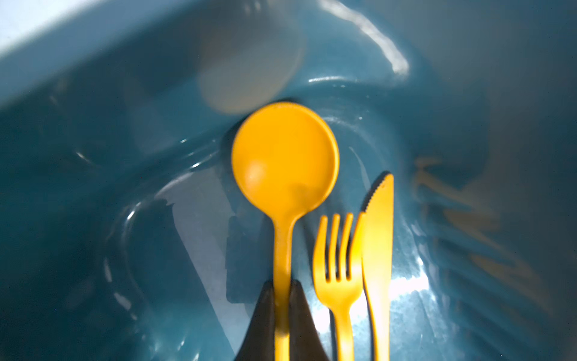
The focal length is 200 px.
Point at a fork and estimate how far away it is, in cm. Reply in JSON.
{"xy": [337, 288], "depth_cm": 9.5}
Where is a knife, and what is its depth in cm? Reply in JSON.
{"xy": [377, 241], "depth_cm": 9.3}
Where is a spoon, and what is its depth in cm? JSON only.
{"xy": [285, 149], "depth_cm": 7.6}
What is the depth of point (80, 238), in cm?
8.1
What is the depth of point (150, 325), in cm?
9.8
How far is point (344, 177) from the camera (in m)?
0.090
